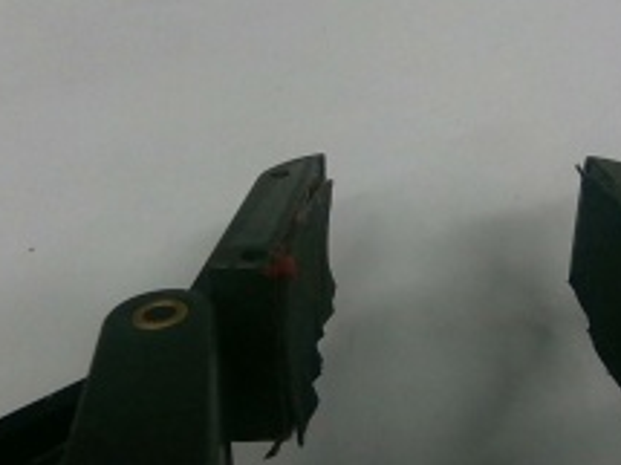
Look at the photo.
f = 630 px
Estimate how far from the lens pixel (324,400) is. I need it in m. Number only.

0.108

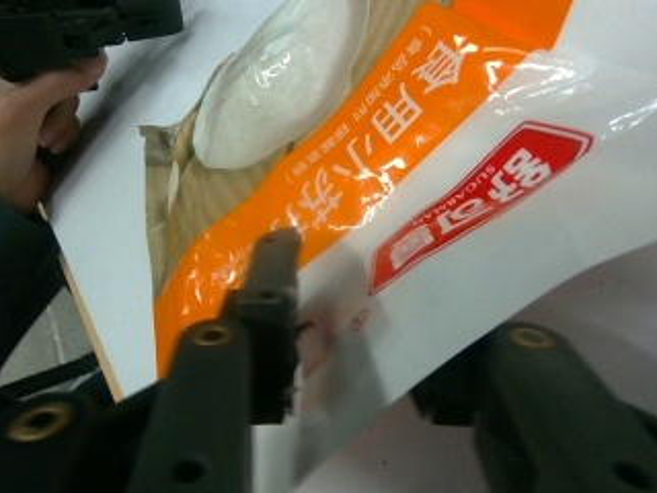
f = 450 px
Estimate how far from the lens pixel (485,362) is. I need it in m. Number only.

0.074

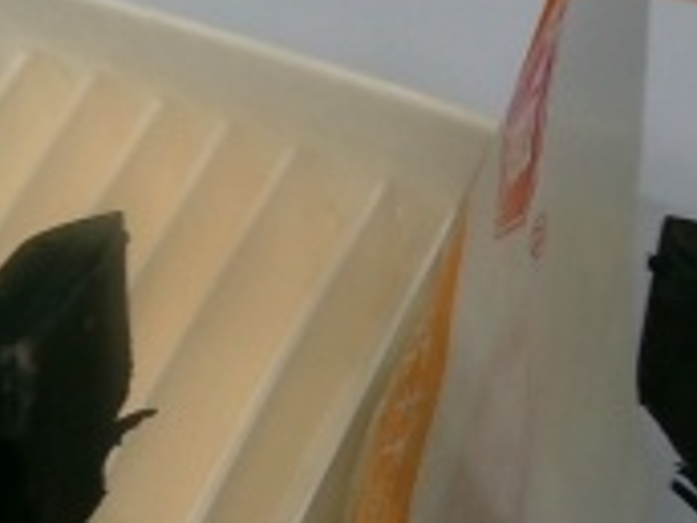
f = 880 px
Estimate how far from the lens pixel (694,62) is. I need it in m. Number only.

0.314

